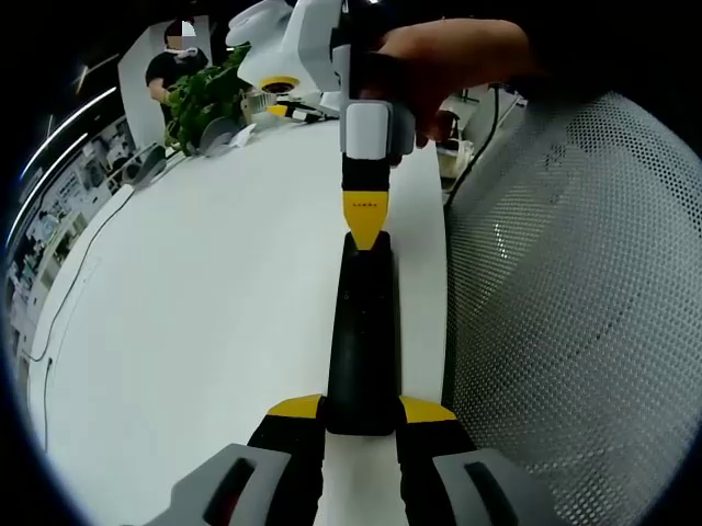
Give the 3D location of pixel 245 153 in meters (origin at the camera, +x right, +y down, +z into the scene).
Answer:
(-0.232, -0.250, 0.364)

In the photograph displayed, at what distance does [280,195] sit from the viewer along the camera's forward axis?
252mm

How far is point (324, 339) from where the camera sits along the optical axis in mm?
147

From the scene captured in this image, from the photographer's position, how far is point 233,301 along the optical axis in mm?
164

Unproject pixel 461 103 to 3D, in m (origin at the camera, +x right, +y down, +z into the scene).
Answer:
(2.010, -3.616, 3.366)

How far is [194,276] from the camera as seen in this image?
182 mm

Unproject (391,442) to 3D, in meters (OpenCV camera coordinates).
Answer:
(0.016, 0.090, 0.106)

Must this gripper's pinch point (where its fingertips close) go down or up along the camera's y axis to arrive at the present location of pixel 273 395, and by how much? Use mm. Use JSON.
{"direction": "down", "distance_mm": 20}

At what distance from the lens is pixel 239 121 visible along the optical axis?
42.4 centimetres

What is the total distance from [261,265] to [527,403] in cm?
21.3

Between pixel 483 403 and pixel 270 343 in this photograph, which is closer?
pixel 483 403

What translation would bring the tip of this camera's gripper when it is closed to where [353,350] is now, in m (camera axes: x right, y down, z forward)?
(-0.002, -0.012, 0.000)

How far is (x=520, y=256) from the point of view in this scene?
119mm

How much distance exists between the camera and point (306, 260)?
0.188 meters

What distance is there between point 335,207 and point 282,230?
0.059m

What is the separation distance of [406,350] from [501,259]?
8.8 centimetres

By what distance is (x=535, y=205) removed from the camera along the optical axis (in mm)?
111

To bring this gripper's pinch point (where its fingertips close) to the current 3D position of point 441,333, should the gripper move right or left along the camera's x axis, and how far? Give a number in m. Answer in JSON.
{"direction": "right", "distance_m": 0.055}

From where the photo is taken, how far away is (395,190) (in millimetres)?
249

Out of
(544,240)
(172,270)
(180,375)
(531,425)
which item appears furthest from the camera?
(172,270)

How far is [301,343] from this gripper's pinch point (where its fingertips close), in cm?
4.4

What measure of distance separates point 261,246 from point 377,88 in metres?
0.167

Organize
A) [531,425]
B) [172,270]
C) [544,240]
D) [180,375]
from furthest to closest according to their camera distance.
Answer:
[172,270] > [180,375] > [544,240] > [531,425]

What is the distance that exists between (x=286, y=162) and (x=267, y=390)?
318mm

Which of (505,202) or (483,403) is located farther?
(505,202)

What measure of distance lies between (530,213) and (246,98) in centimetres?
66.6

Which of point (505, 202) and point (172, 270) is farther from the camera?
point (172, 270)
